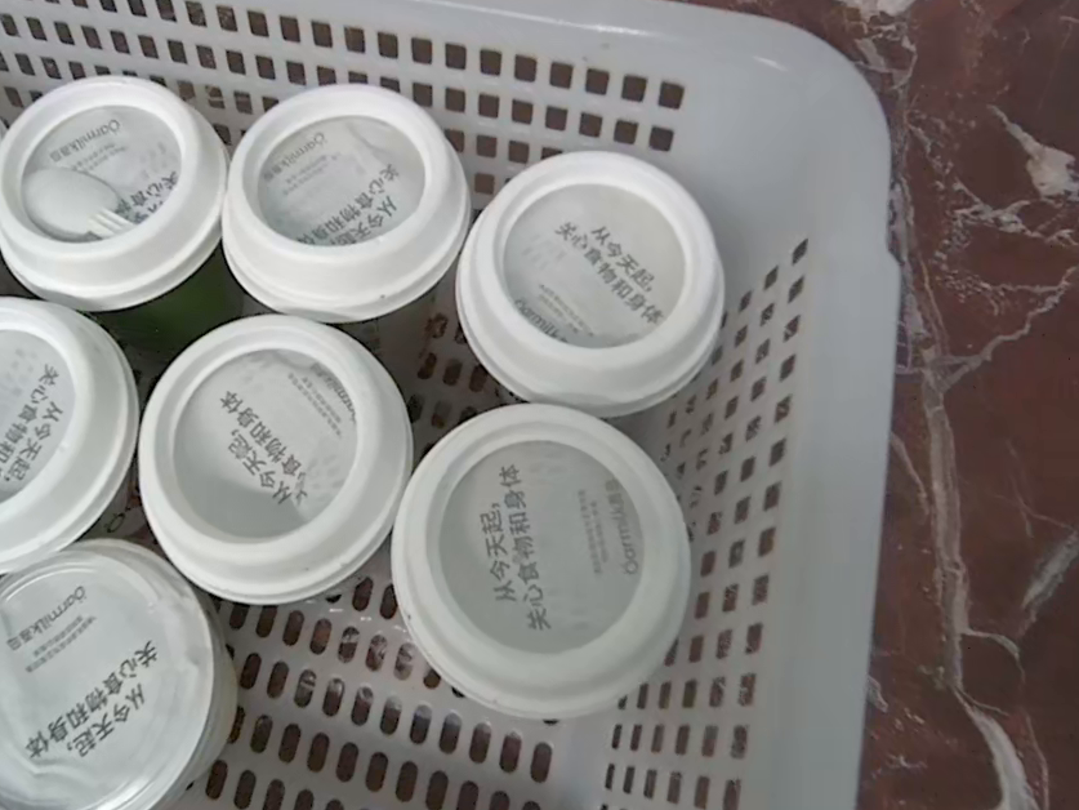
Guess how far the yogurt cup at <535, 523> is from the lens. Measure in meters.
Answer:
The depth is 0.220 meters.
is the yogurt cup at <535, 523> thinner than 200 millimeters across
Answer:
Yes
